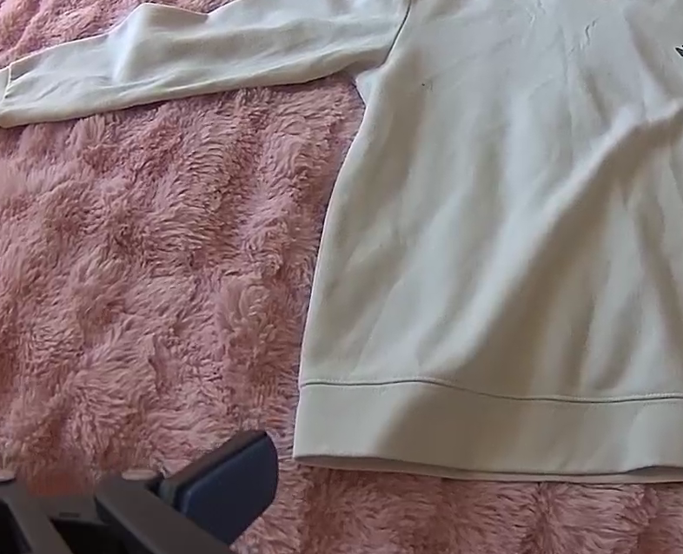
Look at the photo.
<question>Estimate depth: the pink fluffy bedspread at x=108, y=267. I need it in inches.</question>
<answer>17.2 inches</answer>
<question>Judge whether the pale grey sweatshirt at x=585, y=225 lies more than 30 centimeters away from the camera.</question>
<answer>yep</answer>
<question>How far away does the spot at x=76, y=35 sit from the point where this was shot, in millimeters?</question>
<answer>611 millimeters</answer>
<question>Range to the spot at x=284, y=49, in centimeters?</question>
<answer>55.2 centimeters</answer>
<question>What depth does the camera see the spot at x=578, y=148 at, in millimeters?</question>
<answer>459 millimeters</answer>
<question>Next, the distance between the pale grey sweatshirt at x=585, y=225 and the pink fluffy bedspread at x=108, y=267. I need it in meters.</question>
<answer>0.332 meters</answer>
